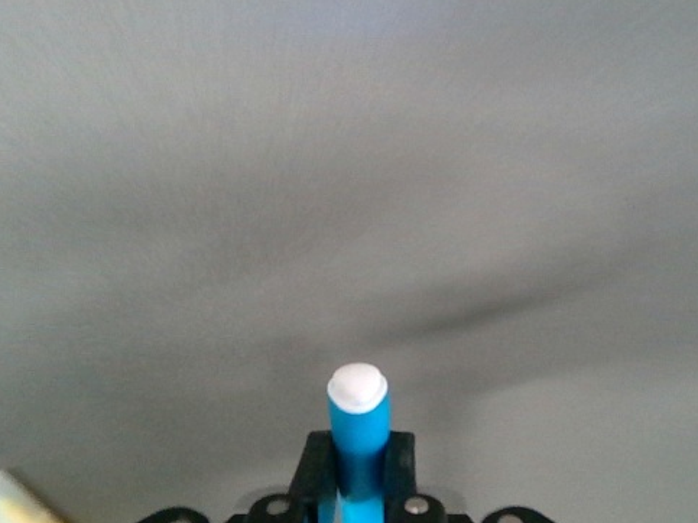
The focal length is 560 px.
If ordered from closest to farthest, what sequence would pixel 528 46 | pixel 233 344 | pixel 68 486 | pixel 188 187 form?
pixel 528 46 → pixel 188 187 → pixel 233 344 → pixel 68 486

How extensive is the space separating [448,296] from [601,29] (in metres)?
0.091

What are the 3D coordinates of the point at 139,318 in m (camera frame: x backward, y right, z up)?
(-0.193, -0.071, -0.019)

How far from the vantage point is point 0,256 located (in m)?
0.184

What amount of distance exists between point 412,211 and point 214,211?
2.40 inches

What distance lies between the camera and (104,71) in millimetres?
158

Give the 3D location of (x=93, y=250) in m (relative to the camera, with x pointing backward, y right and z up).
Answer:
(-0.182, -0.081, 0.003)

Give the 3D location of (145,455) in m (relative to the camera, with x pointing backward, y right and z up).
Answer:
(-0.221, -0.079, -0.076)

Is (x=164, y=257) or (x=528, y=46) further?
(x=164, y=257)

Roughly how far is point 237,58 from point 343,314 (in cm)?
8.6

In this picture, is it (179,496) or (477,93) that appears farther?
(179,496)

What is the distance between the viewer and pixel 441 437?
0.214 meters

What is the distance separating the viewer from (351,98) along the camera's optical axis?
159 mm

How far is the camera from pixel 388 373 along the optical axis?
0.201m

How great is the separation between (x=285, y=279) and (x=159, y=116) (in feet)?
0.202

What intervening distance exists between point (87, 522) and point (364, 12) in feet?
0.748

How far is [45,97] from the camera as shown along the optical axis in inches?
6.37

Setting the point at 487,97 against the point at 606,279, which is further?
the point at 606,279

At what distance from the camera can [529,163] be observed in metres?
0.165

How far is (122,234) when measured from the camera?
0.180m

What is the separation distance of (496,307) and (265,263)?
0.258 ft

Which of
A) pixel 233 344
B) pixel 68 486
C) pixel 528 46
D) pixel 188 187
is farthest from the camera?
pixel 68 486

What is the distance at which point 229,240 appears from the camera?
0.179m
